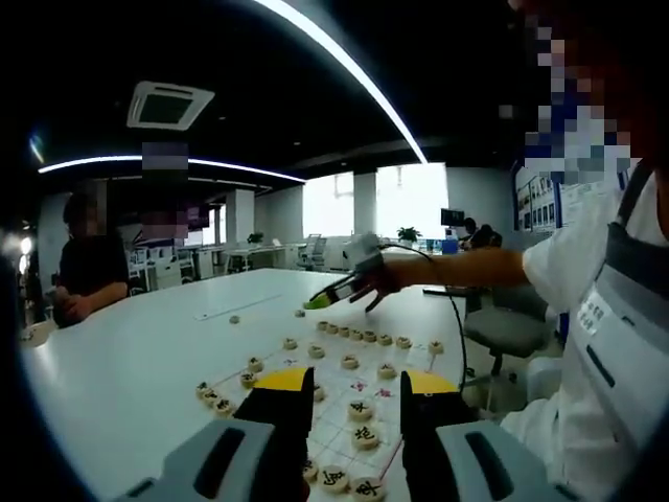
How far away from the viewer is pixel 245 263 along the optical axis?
3.905 m

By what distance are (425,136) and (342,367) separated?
13.568ft

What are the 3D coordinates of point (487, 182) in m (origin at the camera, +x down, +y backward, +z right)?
(-1.756, -3.630, 2.827)

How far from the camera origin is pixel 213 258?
496.5 cm

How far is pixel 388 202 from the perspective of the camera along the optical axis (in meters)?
4.740

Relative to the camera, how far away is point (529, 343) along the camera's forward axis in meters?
0.628

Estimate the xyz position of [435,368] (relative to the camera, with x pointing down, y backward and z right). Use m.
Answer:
(0.150, -0.287, 0.128)

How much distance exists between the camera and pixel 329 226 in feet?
18.407

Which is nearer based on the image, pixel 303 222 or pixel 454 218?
pixel 454 218

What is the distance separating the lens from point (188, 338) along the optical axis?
0.362 metres

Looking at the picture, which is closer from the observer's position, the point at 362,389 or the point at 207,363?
the point at 362,389

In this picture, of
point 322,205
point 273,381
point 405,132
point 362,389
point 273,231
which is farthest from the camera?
point 273,231

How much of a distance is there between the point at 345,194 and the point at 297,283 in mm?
4843

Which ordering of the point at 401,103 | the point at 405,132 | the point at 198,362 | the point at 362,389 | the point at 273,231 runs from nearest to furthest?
the point at 362,389, the point at 198,362, the point at 401,103, the point at 405,132, the point at 273,231

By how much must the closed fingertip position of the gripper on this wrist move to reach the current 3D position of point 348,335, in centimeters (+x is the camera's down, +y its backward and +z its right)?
(8.0, -29.2, 0.0)

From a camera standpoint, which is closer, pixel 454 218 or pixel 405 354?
pixel 405 354

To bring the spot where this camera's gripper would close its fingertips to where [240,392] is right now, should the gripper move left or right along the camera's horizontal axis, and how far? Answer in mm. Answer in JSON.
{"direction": "left", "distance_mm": 141}

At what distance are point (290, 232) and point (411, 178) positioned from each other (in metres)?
3.646

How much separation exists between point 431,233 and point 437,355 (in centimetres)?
436.9

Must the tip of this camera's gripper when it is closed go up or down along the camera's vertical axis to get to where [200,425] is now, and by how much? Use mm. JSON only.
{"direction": "down", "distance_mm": 126}

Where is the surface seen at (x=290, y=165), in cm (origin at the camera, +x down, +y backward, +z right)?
(-251.8, -487.1, -146.6)

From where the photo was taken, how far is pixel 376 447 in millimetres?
159

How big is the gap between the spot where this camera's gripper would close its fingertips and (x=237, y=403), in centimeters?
19.9

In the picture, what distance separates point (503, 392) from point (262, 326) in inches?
54.82

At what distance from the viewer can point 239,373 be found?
27.5 centimetres

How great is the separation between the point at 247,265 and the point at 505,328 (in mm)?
4088

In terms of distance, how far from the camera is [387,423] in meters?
0.192
